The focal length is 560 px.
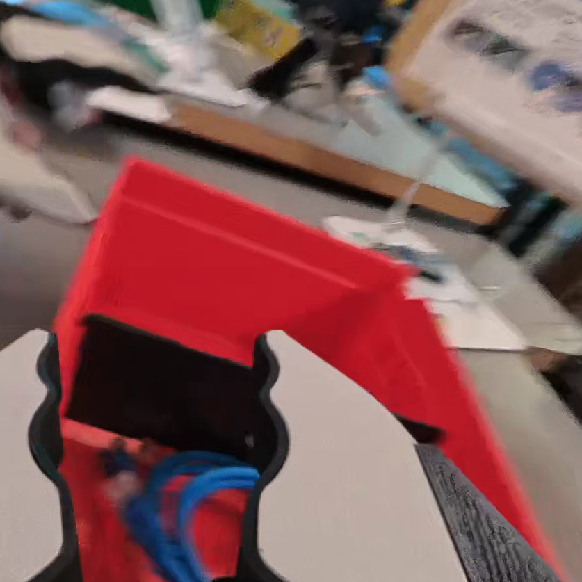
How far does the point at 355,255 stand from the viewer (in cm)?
40.6

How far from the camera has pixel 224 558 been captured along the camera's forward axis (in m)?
0.274

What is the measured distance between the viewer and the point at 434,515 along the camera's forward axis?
0.082m

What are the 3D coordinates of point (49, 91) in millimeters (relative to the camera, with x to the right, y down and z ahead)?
(-144, -115, 325)

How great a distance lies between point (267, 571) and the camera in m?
0.068

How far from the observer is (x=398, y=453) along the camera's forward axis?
0.094 m

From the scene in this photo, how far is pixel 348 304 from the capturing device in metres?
0.424

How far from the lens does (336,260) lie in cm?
40.7

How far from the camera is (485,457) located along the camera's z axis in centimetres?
28.8

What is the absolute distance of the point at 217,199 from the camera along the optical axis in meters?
0.370
